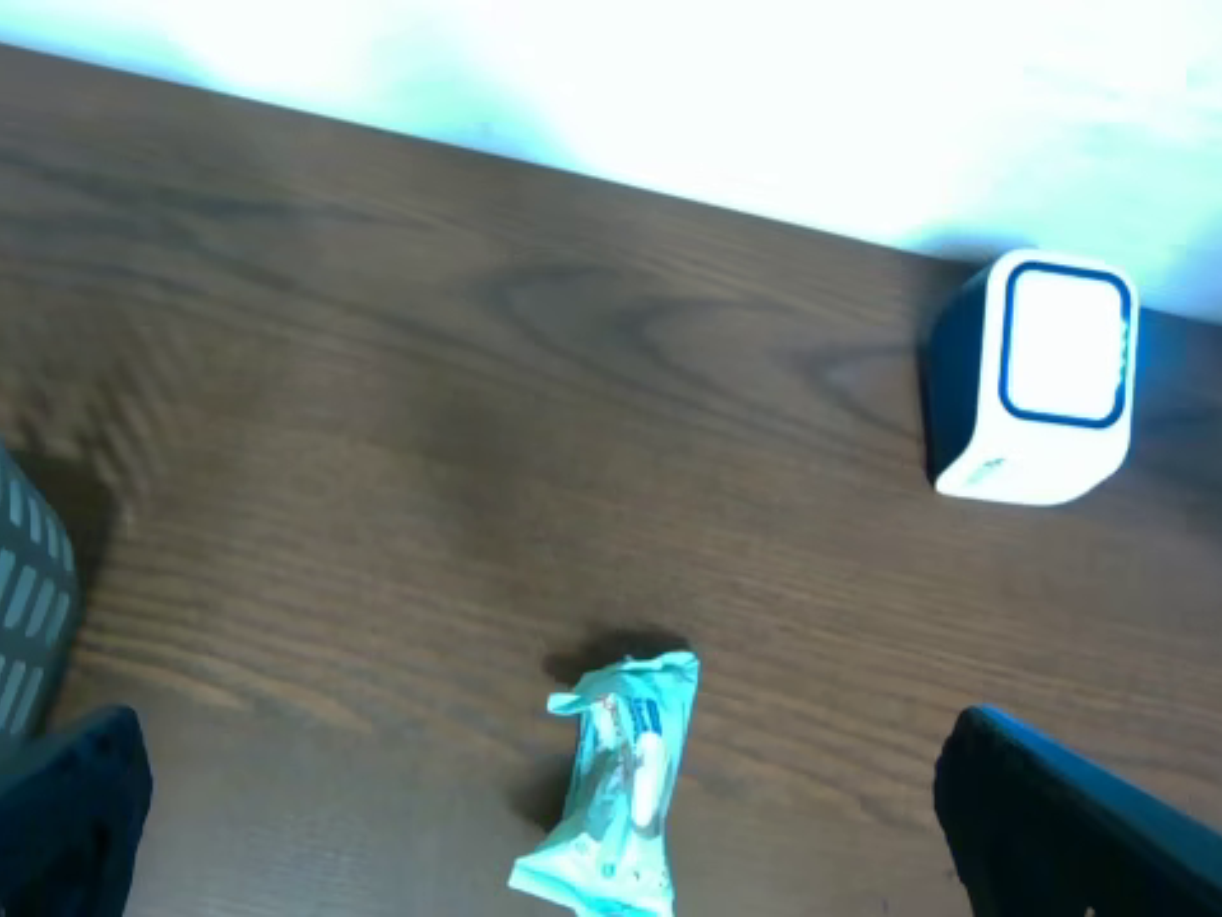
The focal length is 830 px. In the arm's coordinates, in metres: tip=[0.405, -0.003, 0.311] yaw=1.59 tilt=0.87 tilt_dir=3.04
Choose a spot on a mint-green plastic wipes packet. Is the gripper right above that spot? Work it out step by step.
Mint-green plastic wipes packet: pixel (599, 867)
Going straight down, the gripper lands at: (431, 795)
Error right in the picture ≈ 0.070 m
Error up in the picture ≈ -0.028 m
Picture right, in the arm's axes = (cos(yaw), sin(yaw)) = (cos(1.59), sin(1.59)) = (-0.019, 1.000)
Picture up, in the arm's axes = (-sin(yaw), cos(yaw)) = (-1.000, -0.019)
Move = error right × picture right + error up × picture up = 0.070 × (-0.019, 1.000) + (-0.028) × (-1.000, -0.019) = (0.027, 0.071) m
New position = tip + move = (0.405, -0.003) + (0.027, 0.071) = (0.432, 0.068) m
Distance to move = √(0.027² + 0.071²) = 0.076 m
Lined up (within 0.02 m)? 0.076 ≥ 0.02, so no
